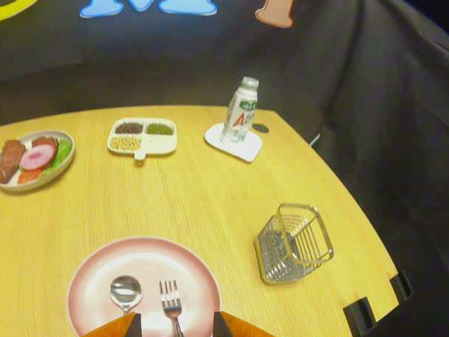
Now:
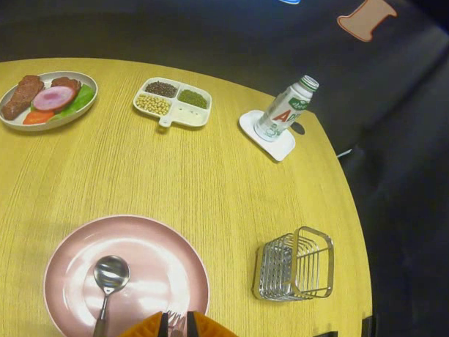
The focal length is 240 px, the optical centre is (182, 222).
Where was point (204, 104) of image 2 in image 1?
[170, 131]
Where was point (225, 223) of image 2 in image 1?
[217, 227]
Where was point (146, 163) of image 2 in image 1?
[132, 193]
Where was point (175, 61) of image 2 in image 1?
[133, 100]
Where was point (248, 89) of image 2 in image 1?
[205, 107]
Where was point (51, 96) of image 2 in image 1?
[35, 155]
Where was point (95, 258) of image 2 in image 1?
[108, 281]
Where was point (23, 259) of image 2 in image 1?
[46, 295]
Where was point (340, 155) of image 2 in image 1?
[313, 142]
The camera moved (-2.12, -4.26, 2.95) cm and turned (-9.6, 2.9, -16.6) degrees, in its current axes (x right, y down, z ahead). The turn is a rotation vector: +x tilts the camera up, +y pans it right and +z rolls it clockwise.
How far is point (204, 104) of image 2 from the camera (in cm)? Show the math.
Same point in image 1: (170, 131)
Lens distortion: too large to triangulate
Estimated depth ~ 44.2 cm
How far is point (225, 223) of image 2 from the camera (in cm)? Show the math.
Same point in image 1: (217, 227)
Lens distortion: small
Without the rotation = (217, 227) rotated by (9.6, -2.9, 16.6) degrees = (208, 195)
Parallax in y = 195 - 223 = -28 px
Pixels from centre = 195 - 222 = -27 px
Depth = (focal length * move down - pixels from centre * move ahead) / parallax = (240 * (-4.26) - (-27) * 2.95) / (-28) = (-1022.4 - (-79.65)) / (-28) = -942.75 / (-28) = 33.7 cm
